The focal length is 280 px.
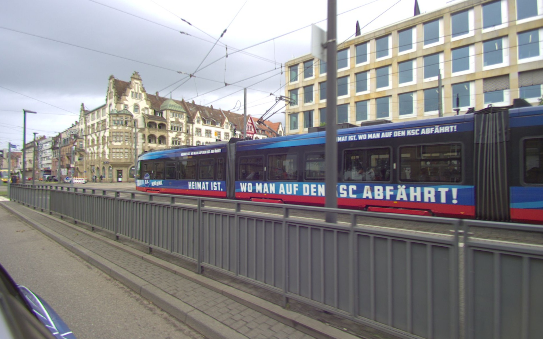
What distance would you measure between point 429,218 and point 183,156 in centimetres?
1455

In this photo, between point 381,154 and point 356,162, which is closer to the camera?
point 356,162

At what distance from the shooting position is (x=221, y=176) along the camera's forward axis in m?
15.7

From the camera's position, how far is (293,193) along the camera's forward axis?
40.4 feet

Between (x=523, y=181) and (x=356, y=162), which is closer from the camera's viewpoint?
(x=523, y=181)

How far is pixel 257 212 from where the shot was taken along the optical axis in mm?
12269

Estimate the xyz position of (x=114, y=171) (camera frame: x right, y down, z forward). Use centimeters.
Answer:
(-3471, 60, 6424)

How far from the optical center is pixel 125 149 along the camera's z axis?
63.8 m

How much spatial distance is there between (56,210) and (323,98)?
935cm

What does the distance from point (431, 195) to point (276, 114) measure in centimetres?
864

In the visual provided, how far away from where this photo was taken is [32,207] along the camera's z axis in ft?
36.8

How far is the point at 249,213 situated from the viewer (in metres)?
11.8

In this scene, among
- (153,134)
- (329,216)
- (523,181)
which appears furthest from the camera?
(153,134)

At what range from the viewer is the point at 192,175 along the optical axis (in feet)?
69.7

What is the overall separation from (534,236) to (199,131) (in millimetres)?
78287

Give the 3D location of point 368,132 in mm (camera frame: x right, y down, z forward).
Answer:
(3657, -1263, 10206)

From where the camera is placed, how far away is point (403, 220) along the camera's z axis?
381 inches

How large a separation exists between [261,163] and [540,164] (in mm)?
12074

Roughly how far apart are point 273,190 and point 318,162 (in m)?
2.67

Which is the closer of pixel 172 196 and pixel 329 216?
pixel 329 216

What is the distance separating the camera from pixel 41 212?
11.0 m

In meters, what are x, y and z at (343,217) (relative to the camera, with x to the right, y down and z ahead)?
(2.82, 1.75, 10.38)

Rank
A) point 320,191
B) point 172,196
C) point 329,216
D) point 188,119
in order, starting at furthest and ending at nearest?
1. point 188,119
2. point 172,196
3. point 320,191
4. point 329,216
